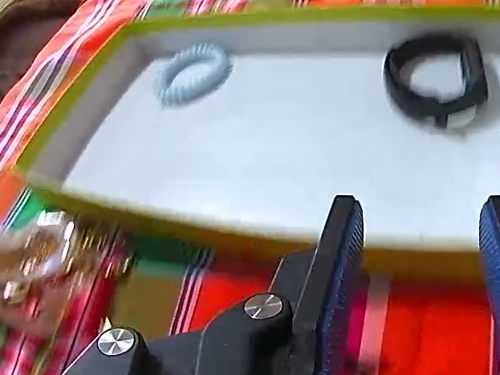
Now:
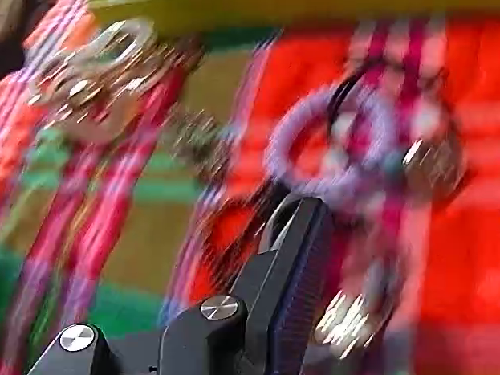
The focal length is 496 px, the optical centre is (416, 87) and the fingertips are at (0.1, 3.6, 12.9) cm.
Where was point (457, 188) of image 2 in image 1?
out of view
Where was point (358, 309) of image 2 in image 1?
out of view
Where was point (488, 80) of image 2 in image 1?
[430, 372]
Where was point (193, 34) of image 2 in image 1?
[120, 229]
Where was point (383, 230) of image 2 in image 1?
out of view
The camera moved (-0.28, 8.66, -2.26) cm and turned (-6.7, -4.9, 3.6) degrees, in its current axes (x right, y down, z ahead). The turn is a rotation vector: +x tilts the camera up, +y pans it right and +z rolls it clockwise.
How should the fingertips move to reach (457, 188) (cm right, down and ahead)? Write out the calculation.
In image 1: out of view, so can't triangulate
Depth by eye ≈ 16.6 cm
Right of the camera = (x - centre x) * depth / focal length = (457 - 416) * 16.6 / 496 = 1.4 cm
Down from the camera = (y - centre y) * depth / focal length = (188 - 87) * 16.6 / 496 = 3.4 cm
From the fingertips = (right, down, depth) - fingertips = (1.4, 3.4, 16.6) - (0.1, 3.6, 12.9) = (1.3, -0.2, 3.7) cm
Would closing now pinch that exact spot? no
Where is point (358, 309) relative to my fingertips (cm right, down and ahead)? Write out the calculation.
In image 1: out of view, so can't triangulate
Depth by eye ≈ 12.9 cm
Right of the camera ≈ -1.7 cm
Down from the camera ≈ 6.2 cm
From the fingertips = (right, down, depth) - fingertips = (-1.7, 6.2, 12.9) - (0.1, 3.6, 12.9) = (-1.8, 2.6, 0.0) cm
Would closing now pinch that exact spot? no
